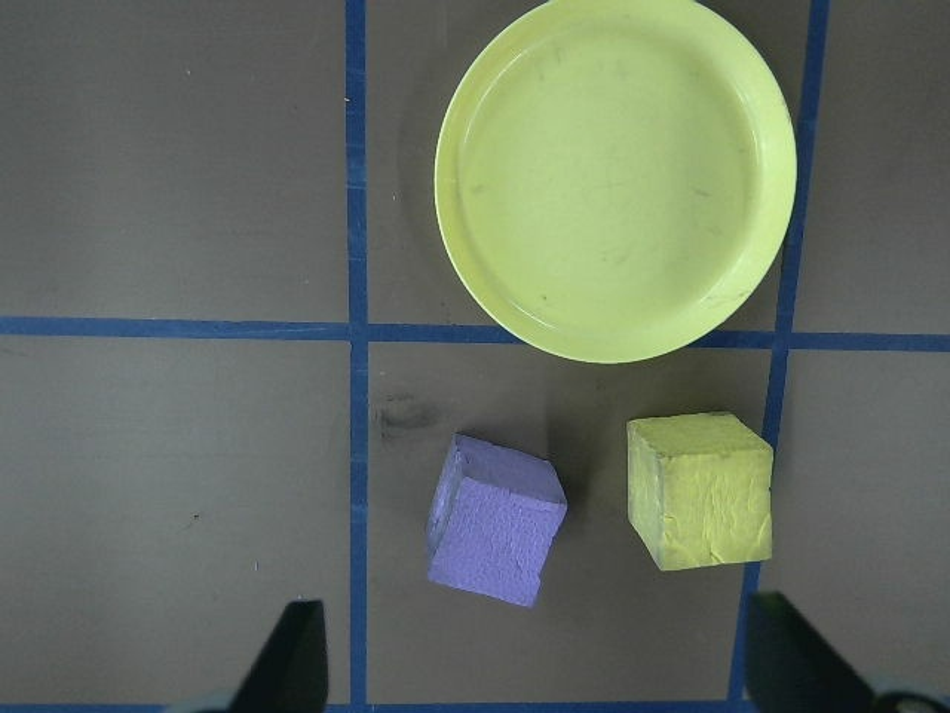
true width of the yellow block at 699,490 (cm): 8
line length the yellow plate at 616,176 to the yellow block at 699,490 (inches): 7
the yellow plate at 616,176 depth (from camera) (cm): 36
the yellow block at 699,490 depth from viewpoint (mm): 341
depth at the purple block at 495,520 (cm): 34
